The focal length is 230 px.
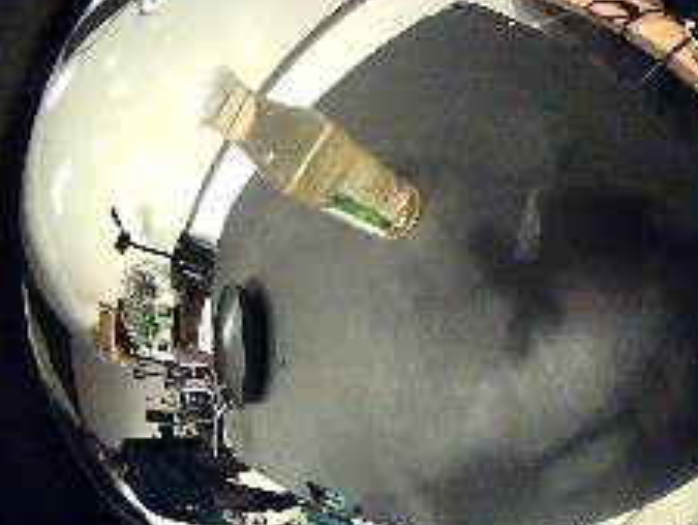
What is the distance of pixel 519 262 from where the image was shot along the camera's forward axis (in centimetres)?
15.6

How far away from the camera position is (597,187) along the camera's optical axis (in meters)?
0.110

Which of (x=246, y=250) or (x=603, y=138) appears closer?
(x=603, y=138)

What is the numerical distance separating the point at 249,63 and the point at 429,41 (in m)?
0.482

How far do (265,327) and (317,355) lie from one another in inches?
7.10

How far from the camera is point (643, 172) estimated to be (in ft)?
0.250

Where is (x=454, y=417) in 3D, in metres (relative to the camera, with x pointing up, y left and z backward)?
(-0.139, -0.078, -0.174)

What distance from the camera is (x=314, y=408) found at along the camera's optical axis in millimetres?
314

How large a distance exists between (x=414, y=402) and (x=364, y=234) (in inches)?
7.85

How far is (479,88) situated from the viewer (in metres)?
0.217

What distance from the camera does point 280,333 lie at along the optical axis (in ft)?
1.357

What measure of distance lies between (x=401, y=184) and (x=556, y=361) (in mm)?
212

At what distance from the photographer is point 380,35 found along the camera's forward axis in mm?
441

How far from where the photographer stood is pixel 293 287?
41.1cm

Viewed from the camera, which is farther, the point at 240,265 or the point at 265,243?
the point at 240,265

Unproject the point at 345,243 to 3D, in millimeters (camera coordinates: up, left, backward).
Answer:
(25, 5, -329)

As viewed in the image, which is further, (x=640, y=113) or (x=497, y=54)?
(x=497, y=54)

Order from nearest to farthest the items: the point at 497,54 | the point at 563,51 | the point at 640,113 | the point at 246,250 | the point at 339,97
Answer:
1. the point at 640,113
2. the point at 563,51
3. the point at 497,54
4. the point at 339,97
5. the point at 246,250

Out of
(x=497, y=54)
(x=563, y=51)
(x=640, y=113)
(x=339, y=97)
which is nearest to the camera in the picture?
(x=640, y=113)

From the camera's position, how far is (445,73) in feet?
0.885

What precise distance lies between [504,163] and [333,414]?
35.3 cm

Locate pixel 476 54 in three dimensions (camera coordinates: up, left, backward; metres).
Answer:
(0.312, -0.162, -0.232)

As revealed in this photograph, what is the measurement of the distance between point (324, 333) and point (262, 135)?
250 mm
